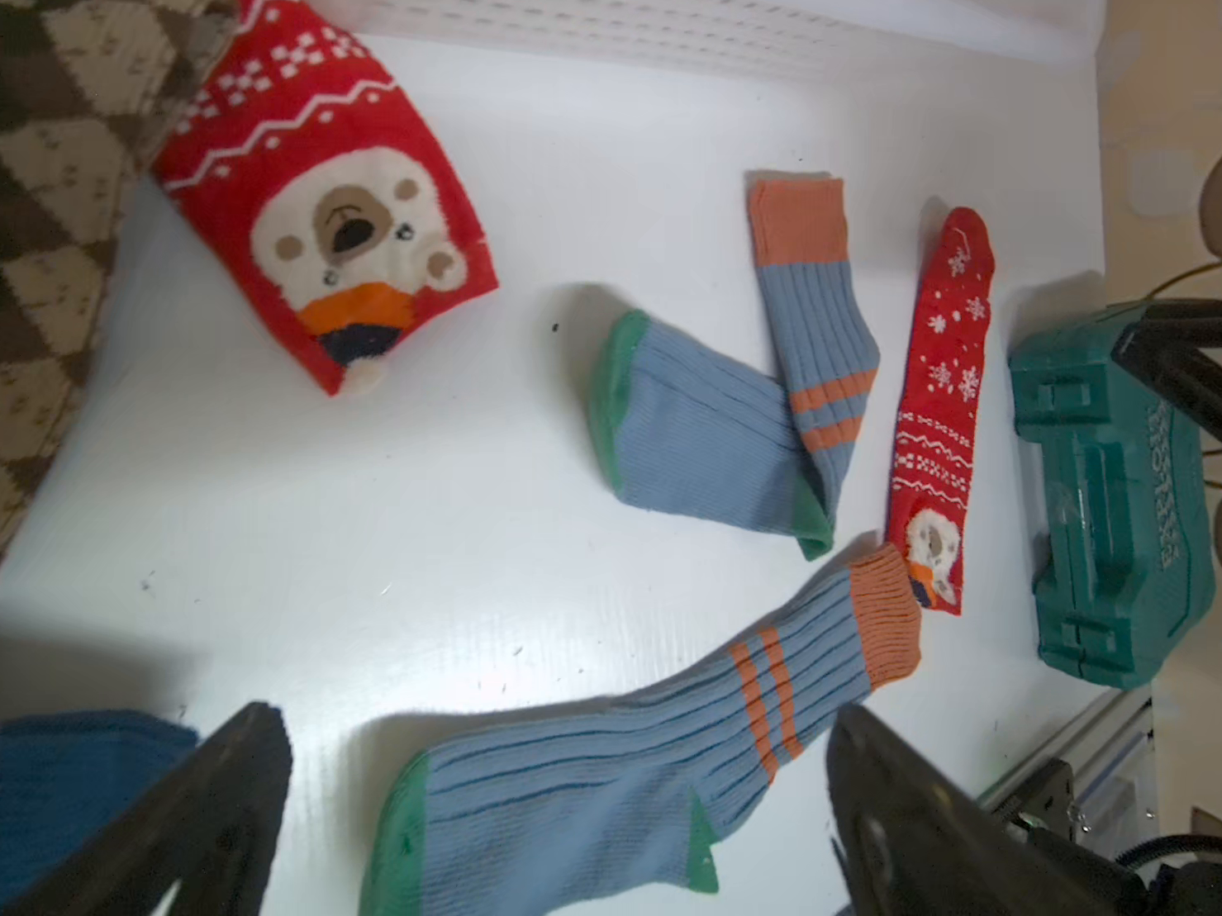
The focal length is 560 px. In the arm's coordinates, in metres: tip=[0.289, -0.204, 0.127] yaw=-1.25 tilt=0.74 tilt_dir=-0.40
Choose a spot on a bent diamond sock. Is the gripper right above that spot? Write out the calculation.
Bent diamond sock: pixel (693, 432)
Where the gripper would land: (386, 590)
Offset right in the picture ≈ 0.135 m
Offset up in the picture ≈ 0.053 m
Picture right, in the arm's axes = (cos(yaw), sin(yaw)) = (cos(-1.25), sin(-1.25)) = (0.315, -0.949)
Picture up, in the arm's axes = (-sin(yaw), cos(yaw)) = (0.949, 0.315)
Move = offset right * picture right + offset up * picture up = 0.135 * (0.315, -0.949) + 0.053 * (0.949, 0.315) = (0.093, -0.111) m
New position = tip + move = (0.289, -0.204) + (0.093, -0.111) = (0.382, -0.315) m
Distance to move = sqrt(0.093^2 + (-0.111)^2) = 0.145 m
Lined up (within 0.02 m)? 0.145 >= 0.02, so no
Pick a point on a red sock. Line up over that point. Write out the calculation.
Red sock: pixel (930, 487)
Where the gripper would land: (386, 590)
Offset right in the picture ≈ 0.329 m
Offset up in the picture ≈ 0.023 m
Picture right, in the arm's axes = (cos(yaw), sin(yaw)) = (cos(-1.25), sin(-1.25)) = (0.315, -0.949)
Picture up, in the arm's axes = (-sin(yaw), cos(yaw)) = (0.949, 0.315)
Move = offset right * picture right + offset up * picture up = 0.329 * (0.315, -0.949) + 0.023 * (0.949, 0.315) = (0.125, -0.305) m
New position = tip + move = (0.289, -0.204) + (0.125, -0.305) = (0.414, -0.509) m
Distance to move = sqrt(0.125^2 + (-0.305)^2) = 0.330 m
Lined up already (within 0.02 m)? 0.330 >= 0.02, so no
